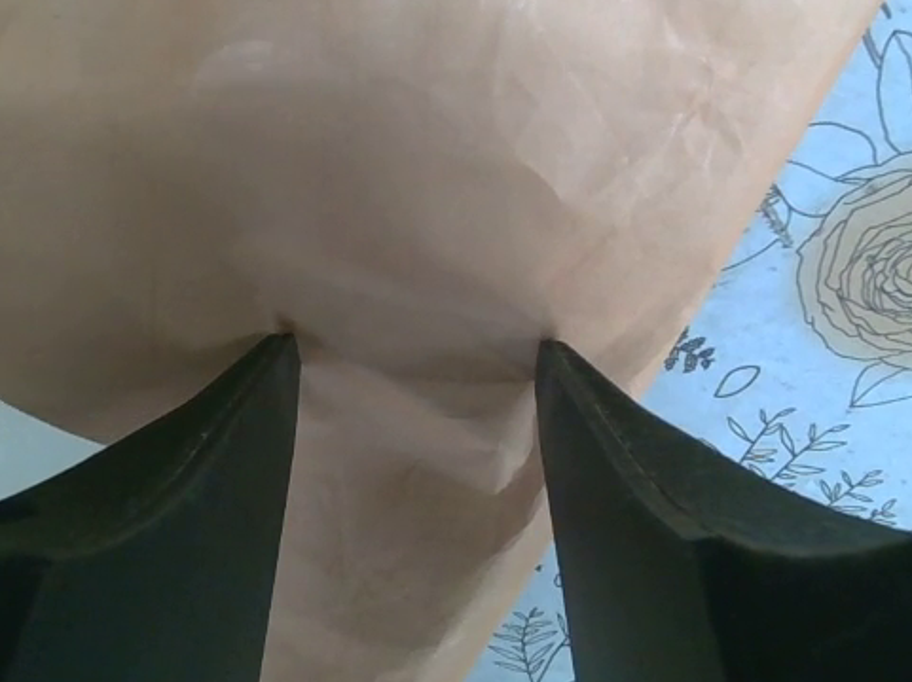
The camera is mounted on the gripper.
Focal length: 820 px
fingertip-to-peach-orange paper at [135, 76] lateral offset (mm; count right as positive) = -47
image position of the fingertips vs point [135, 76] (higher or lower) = lower
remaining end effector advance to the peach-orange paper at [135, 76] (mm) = 26
